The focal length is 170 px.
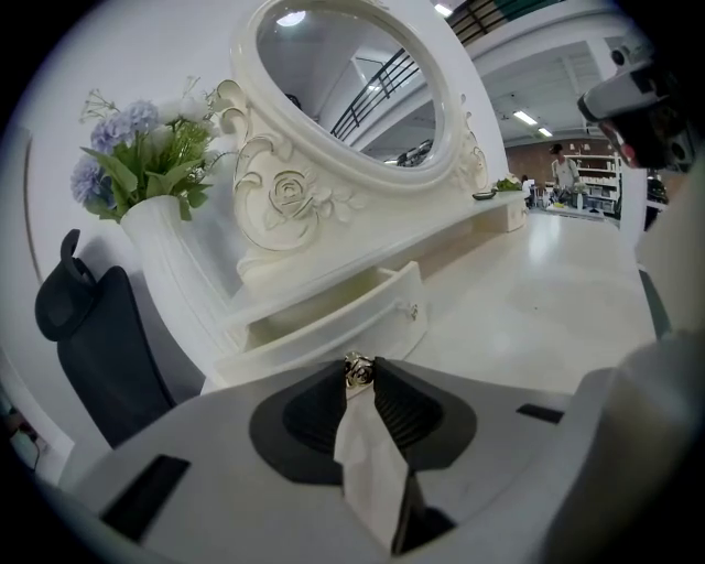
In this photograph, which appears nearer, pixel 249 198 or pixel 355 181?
pixel 249 198

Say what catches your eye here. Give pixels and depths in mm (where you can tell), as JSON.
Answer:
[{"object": "small shiny knob", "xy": [360, 373], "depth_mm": 101}, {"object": "open drawer", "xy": [332, 325]}]

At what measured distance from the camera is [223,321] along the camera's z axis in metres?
0.124

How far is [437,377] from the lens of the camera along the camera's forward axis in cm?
7.5

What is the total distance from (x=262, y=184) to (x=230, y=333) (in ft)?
0.660

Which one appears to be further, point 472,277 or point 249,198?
point 472,277

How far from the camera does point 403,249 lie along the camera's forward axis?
0.174m

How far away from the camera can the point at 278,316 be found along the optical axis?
14.5 cm

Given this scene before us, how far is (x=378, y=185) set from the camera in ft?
0.864

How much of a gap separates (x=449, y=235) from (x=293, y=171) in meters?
0.338

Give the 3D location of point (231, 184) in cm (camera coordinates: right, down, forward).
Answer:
(-17.5, -13.7, 18.4)

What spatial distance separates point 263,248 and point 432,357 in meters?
0.253

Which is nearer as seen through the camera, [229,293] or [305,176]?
[229,293]

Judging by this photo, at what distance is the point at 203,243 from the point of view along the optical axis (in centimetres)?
18.6

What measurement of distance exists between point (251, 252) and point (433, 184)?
14.54 inches

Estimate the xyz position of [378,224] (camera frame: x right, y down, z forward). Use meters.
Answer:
(0.041, -0.103, 0.289)

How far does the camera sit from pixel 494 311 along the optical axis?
0.165 metres

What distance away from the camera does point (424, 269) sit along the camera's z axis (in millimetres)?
286
